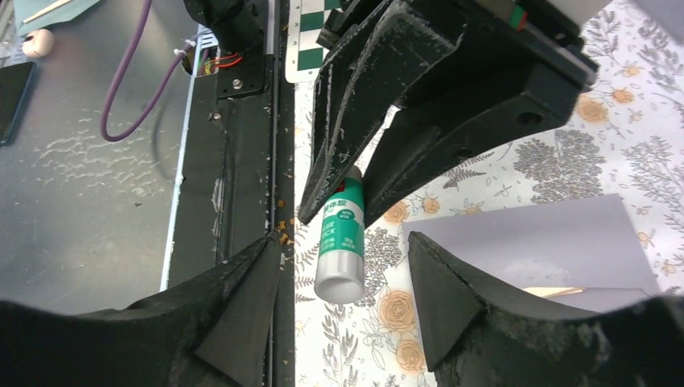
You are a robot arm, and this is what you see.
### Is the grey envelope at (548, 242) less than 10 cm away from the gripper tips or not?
No.

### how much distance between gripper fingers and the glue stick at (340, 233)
~0.007 m.

